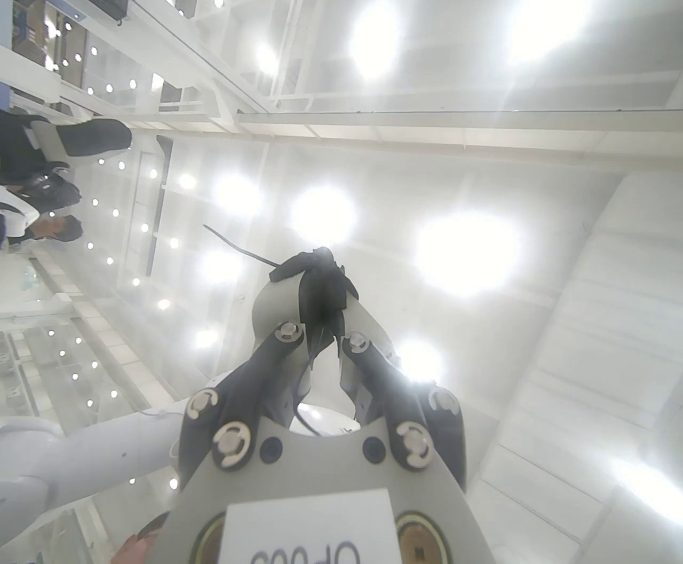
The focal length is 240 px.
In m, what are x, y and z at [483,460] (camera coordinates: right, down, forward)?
(3.223, 3.752, 4.958)

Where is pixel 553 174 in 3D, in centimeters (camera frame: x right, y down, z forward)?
(383.3, -180.3, 406.2)

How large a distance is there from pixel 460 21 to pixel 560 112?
2032 mm

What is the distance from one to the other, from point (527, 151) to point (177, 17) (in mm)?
6066

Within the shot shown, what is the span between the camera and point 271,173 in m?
5.749

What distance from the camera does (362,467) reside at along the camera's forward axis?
60 mm

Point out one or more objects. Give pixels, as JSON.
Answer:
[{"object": "strand", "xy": [239, 249]}]

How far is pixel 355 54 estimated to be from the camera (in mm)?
4238

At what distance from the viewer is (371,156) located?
16.337 feet

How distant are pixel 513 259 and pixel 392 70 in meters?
3.978

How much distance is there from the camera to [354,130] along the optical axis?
15.215ft

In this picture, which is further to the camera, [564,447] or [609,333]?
[564,447]

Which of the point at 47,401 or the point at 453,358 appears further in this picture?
the point at 47,401

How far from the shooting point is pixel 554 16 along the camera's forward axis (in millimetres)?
3312

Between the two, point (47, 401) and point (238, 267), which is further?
point (47, 401)

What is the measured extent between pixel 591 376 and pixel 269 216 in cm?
671.2

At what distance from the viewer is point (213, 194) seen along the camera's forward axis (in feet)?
19.852

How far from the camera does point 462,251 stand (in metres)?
4.688
